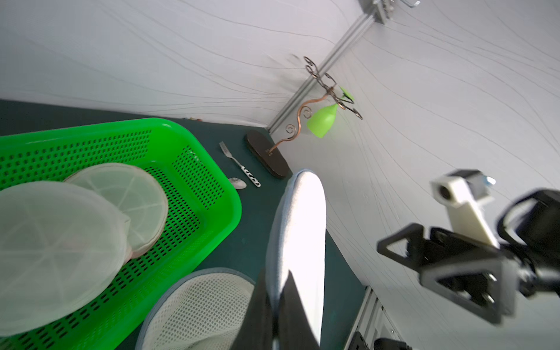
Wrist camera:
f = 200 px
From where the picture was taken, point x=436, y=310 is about 65.3 centimeters away.
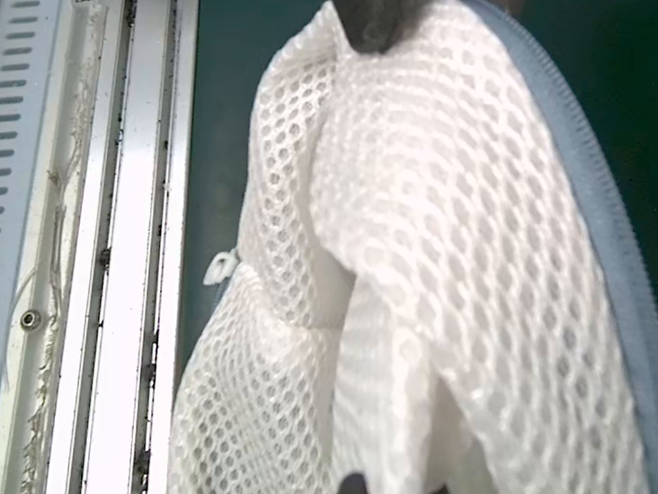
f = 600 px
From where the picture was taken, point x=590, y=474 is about 9.0 centimeters away.
